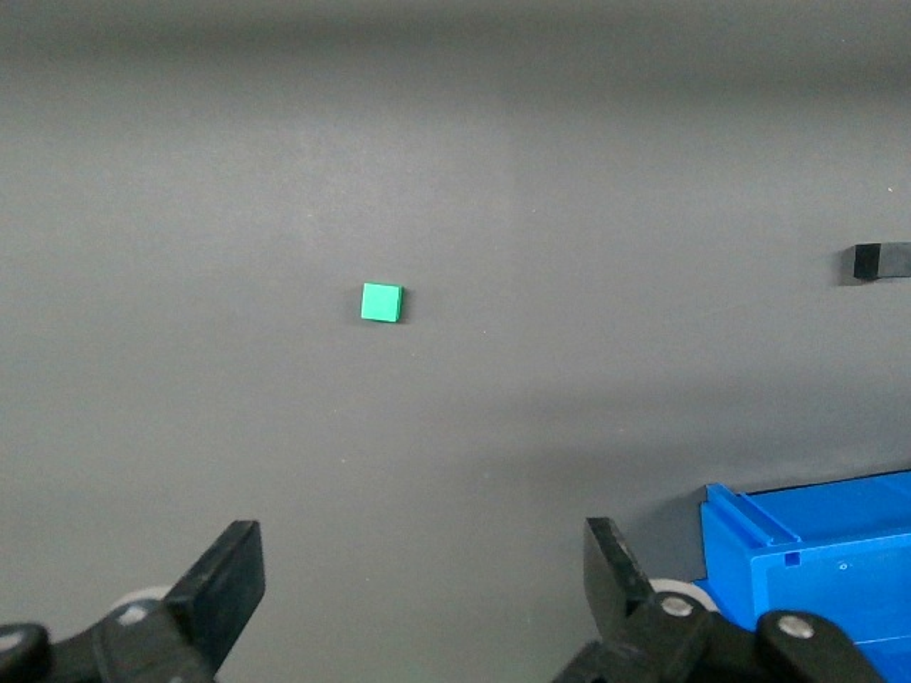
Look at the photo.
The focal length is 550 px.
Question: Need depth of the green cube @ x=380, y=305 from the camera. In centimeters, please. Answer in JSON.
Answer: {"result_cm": 56.6}

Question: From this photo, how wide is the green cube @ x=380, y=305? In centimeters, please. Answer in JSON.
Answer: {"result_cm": 3.8}

